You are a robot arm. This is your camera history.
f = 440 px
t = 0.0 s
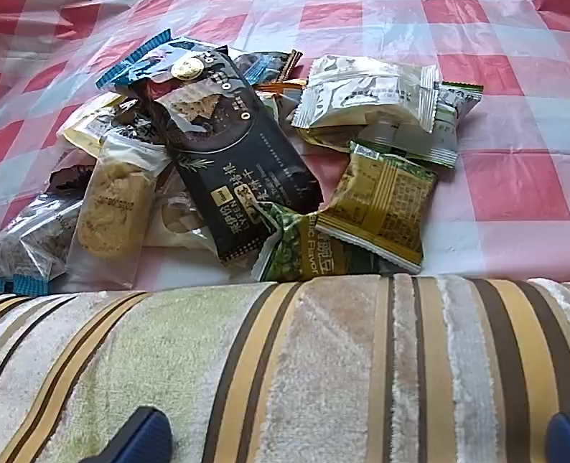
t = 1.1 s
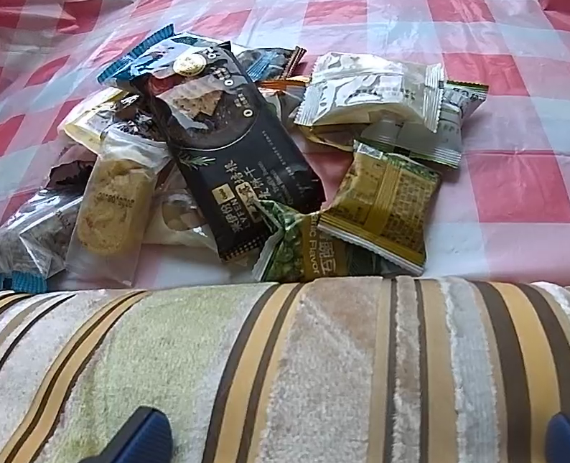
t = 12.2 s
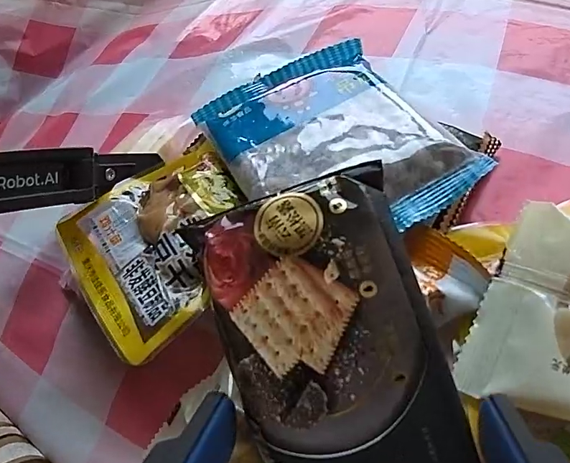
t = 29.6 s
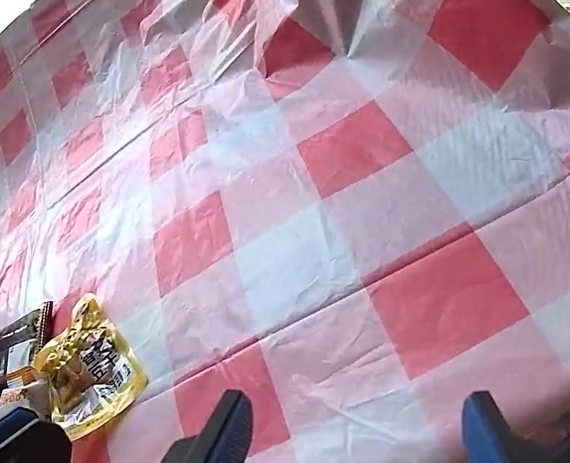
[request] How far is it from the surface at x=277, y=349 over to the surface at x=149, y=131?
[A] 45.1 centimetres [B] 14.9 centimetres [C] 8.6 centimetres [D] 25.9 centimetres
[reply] [D] 25.9 centimetres
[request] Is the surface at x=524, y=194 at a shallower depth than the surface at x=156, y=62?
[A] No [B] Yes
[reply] [B] Yes
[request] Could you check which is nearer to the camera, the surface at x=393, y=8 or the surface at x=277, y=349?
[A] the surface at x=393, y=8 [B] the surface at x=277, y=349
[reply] [B] the surface at x=277, y=349
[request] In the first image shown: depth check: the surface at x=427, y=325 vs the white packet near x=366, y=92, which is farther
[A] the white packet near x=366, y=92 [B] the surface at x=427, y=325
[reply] [A] the white packet near x=366, y=92
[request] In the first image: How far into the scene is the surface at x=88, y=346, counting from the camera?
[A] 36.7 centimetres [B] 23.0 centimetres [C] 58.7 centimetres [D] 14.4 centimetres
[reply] [D] 14.4 centimetres
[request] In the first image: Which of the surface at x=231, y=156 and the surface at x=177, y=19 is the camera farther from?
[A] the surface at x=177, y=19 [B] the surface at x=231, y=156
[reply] [A] the surface at x=177, y=19
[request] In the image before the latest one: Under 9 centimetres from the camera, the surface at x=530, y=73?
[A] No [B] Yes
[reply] [A] No
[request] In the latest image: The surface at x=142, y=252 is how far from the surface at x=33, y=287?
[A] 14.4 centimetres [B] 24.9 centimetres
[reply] [A] 14.4 centimetres
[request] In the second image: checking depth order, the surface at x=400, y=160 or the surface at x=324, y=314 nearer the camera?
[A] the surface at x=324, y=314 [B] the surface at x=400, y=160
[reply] [A] the surface at x=324, y=314
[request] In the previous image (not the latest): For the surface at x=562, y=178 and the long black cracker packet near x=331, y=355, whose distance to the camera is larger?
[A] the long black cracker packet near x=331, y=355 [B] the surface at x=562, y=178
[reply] [B] the surface at x=562, y=178
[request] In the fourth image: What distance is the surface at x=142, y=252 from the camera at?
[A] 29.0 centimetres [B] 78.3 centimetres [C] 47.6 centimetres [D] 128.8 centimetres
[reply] [A] 29.0 centimetres
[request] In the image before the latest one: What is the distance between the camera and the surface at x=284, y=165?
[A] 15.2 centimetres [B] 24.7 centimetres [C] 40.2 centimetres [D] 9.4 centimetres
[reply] [A] 15.2 centimetres
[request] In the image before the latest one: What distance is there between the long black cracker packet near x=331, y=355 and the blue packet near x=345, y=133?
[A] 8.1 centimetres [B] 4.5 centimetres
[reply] [A] 8.1 centimetres
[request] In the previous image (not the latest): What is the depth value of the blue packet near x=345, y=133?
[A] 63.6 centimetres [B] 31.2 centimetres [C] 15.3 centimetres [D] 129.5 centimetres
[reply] [C] 15.3 centimetres
